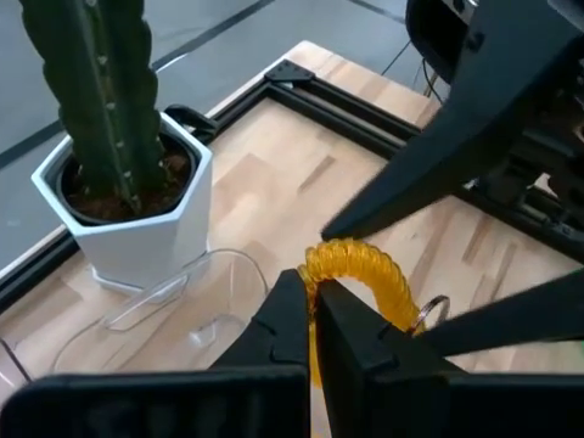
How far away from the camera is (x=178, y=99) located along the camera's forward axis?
74.67 inches

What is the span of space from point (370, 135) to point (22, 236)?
1.349 meters

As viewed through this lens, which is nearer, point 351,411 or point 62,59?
point 351,411

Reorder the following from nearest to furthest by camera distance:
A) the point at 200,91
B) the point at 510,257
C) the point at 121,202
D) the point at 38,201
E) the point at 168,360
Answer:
the point at 121,202, the point at 168,360, the point at 510,257, the point at 38,201, the point at 200,91

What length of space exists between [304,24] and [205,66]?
0.770m

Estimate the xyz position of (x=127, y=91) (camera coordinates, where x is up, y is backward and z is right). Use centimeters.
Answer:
(8.2, -25.1, -10.7)

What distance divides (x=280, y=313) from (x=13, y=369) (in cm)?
38.5

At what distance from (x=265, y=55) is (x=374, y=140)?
184.0cm

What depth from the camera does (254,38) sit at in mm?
2291

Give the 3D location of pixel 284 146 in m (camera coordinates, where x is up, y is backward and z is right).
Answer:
(0.102, -0.559, -0.012)

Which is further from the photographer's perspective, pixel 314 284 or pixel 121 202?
pixel 121 202

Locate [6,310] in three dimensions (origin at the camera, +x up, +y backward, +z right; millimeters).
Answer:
(-91, -375, -282)

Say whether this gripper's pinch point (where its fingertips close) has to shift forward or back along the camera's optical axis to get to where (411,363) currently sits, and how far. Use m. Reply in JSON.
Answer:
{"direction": "back", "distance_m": 0.048}

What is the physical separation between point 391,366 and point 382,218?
5.6cm

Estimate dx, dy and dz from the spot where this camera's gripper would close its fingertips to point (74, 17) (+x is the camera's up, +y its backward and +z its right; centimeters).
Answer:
(12.9, -9.8, -12.4)

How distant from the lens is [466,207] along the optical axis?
21.15 inches

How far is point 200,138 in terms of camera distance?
1.736 ft

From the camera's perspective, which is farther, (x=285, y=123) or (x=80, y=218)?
(x=285, y=123)

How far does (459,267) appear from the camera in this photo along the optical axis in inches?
18.88

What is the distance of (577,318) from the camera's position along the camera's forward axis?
85mm

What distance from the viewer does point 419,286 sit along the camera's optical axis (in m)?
0.456

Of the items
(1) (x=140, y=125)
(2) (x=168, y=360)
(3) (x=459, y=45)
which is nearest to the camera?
(3) (x=459, y=45)

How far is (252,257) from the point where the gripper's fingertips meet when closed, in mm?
344

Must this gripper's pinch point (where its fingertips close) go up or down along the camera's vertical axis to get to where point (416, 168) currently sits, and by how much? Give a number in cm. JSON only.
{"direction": "up", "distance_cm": 3.3}

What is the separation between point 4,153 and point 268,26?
160.1 centimetres

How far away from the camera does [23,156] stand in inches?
62.23

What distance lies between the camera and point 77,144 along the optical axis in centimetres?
28.2
